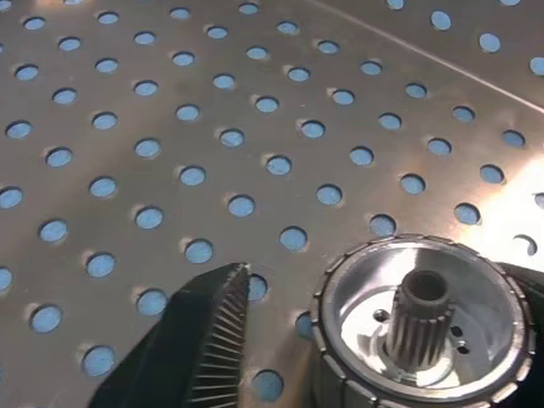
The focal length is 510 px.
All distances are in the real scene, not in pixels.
What's the length of the vector from the spot at pixel (518, 221) to the spot at pixel (536, 54)? Reply in plain English. 5.7 cm or so.
Distance of the spot at pixel (60, 332) from the lens? Reply in plain English. Around 11.1 cm.
For the spot at pixel (536, 54) and the spot at pixel (63, 8), whose distance to the camera is larger? Reply in plain English. The spot at pixel (63, 8) is the farther one.
What's the range from the camera to the spot at pixel (450, 393)? Reply in plain English. 7.6 cm or so.
i need the depth for the spot at pixel (434, 48)
Reply in plain English. Approximately 16.0 cm.
I want to know how far the spot at pixel (279, 28) is from the camera. Reply in plain English. I'd say 16.5 cm.
Estimate depth: the spot at pixel (518, 221). Reply in plain English. Depth: 12.1 cm.
